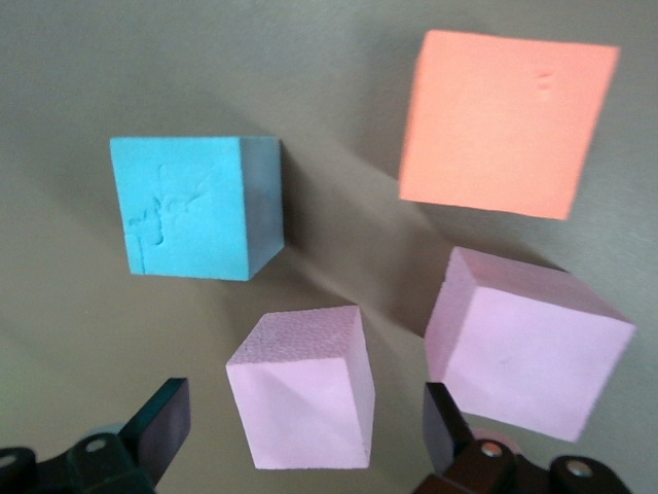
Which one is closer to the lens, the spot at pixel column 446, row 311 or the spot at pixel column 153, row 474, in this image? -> spot at pixel column 153, row 474
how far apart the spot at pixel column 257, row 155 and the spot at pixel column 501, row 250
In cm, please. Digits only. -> 13.5
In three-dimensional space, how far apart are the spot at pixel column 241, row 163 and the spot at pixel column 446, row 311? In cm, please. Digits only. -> 12.0
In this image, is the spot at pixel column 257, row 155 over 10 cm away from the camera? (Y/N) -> Y
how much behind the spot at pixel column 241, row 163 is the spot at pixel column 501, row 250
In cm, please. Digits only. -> 4.9
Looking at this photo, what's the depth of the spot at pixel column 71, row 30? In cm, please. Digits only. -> 21.7
